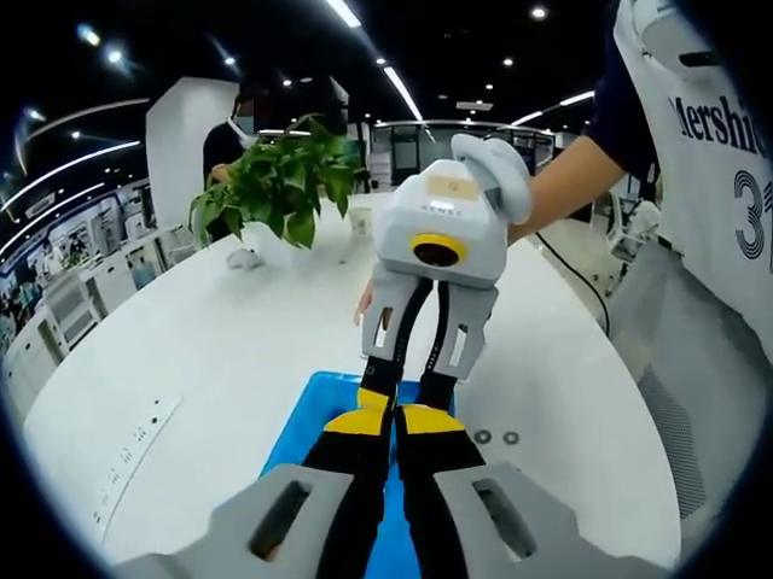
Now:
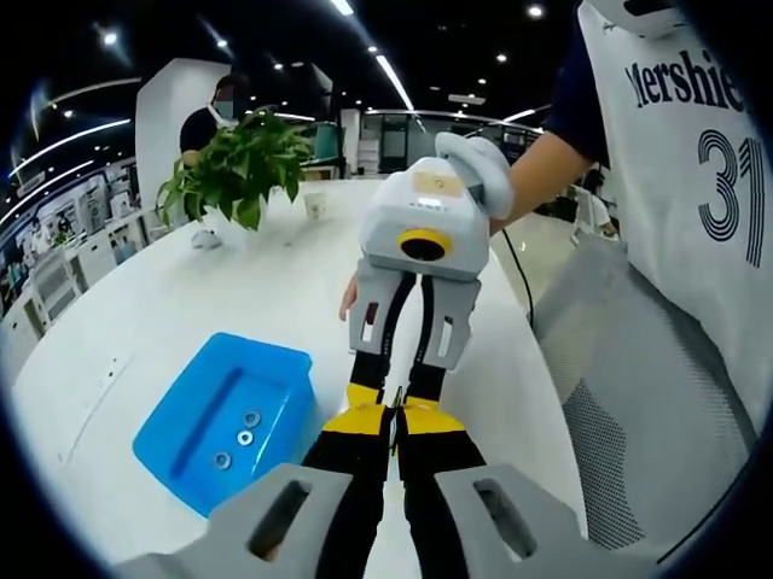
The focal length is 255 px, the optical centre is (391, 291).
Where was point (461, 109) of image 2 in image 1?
[470, 116]
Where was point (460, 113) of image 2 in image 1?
[469, 121]
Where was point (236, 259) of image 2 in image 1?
[283, 280]
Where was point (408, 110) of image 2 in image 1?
[417, 120]
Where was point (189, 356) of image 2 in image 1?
[262, 397]
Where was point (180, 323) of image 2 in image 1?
[238, 356]
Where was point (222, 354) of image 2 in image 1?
[324, 395]
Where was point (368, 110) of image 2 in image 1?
[377, 123]
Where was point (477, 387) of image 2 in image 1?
[580, 393]
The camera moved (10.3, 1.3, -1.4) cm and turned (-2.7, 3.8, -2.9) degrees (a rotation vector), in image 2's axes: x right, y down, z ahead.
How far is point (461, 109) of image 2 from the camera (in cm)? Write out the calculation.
Same point in image 1: (470, 116)
Lens distortion: too large to triangulate
Depth ≈ 481.5 cm
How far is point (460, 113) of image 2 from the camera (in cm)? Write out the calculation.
Same point in image 1: (469, 121)
Lens distortion: too large to triangulate
Depth ≈ 491.7 cm
